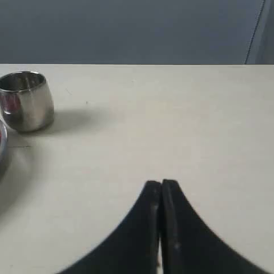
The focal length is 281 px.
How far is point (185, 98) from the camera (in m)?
0.536
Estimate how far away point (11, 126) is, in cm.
42.8
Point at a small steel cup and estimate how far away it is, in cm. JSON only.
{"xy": [25, 101], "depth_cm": 39.9}
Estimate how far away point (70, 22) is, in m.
0.752
